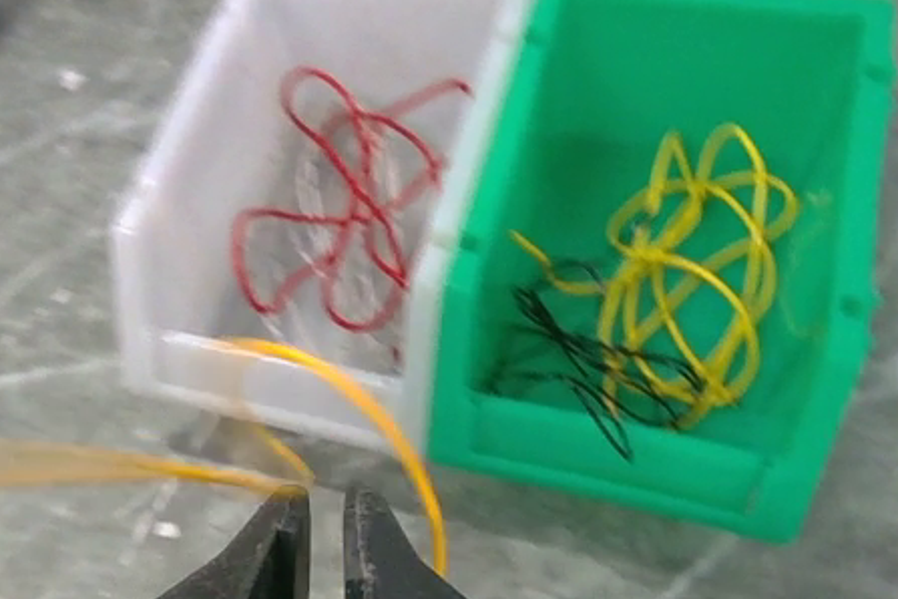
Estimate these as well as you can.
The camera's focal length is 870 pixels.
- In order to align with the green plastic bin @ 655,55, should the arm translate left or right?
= right
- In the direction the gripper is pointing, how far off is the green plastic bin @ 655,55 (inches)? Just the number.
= 9
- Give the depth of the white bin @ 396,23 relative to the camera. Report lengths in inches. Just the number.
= 14
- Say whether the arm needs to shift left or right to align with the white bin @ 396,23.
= right
